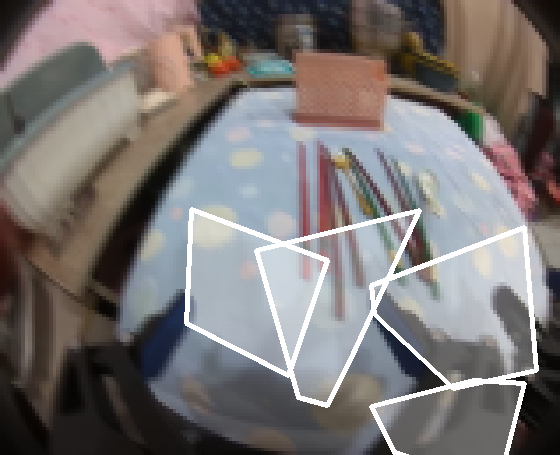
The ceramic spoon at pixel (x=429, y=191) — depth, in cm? 26.6 cm
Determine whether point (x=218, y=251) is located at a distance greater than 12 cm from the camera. yes
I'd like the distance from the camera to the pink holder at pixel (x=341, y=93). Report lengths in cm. 33.0 cm
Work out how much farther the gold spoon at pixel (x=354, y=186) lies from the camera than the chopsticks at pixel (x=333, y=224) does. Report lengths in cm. 4.1 cm
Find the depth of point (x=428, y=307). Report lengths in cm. 17.1 cm
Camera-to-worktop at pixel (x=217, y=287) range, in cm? 20.9 cm
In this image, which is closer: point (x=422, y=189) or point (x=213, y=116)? point (x=422, y=189)
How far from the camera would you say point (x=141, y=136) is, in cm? 37.3 cm
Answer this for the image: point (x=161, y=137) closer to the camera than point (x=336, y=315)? no
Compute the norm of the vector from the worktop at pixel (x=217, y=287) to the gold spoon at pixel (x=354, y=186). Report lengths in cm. 21.7 cm
